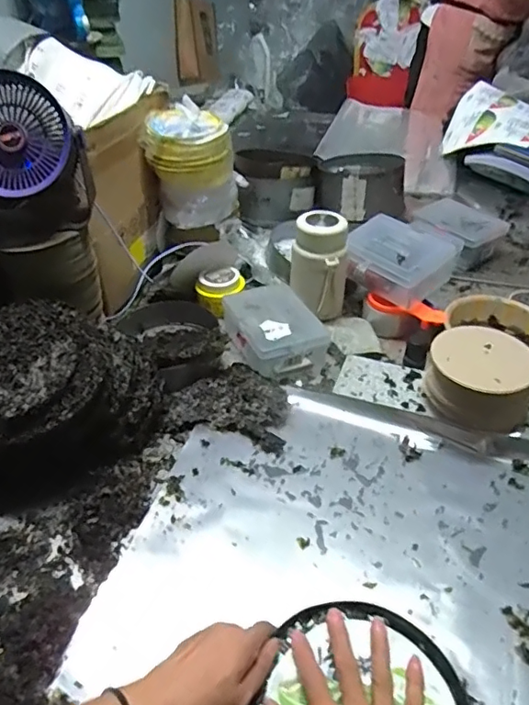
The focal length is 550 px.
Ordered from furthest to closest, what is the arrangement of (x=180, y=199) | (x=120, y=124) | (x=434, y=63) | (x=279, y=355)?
1. (x=434, y=63)
2. (x=180, y=199)
3. (x=120, y=124)
4. (x=279, y=355)

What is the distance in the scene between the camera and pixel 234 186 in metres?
1.11

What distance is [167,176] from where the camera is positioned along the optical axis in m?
1.05

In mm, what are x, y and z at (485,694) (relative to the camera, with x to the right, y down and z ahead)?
(218, 338, 543)

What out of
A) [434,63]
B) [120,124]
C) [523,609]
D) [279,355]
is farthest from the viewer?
[434,63]

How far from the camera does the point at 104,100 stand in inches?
42.53

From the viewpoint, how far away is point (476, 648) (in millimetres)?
578

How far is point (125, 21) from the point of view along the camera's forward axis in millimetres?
2080

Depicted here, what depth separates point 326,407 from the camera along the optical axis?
33.89 inches

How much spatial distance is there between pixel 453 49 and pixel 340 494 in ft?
6.20

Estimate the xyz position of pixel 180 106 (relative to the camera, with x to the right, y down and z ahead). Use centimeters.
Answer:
(-15.5, -45.3, 101.2)

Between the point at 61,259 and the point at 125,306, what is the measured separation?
0.776 ft

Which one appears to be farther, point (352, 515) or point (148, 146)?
point (148, 146)

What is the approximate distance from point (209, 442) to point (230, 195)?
542 mm

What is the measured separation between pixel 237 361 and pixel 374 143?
124.3cm

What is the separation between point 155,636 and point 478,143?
5.227 ft

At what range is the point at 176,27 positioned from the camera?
93.16 inches

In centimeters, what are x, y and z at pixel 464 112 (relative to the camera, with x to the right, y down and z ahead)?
(63.6, -76.5, 174.8)

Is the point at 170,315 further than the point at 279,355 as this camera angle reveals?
Yes

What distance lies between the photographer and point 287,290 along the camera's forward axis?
37.69 inches

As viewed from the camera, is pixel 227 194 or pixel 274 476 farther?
pixel 227 194

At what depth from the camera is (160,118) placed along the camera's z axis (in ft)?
3.36

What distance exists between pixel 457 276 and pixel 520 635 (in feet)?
2.52
